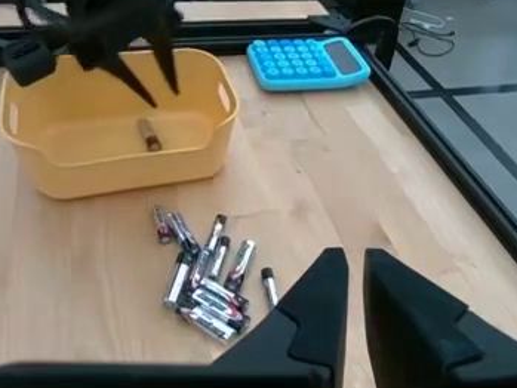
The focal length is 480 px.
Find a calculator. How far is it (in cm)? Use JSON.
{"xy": [297, 65], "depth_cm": 64.4}
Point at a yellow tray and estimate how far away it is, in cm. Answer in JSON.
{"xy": [68, 114], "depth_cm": 51.6}
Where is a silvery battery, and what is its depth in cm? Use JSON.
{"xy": [194, 314], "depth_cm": 36.4}
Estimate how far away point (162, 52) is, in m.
0.41
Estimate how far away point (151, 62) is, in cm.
49.9
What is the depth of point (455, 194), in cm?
52.2
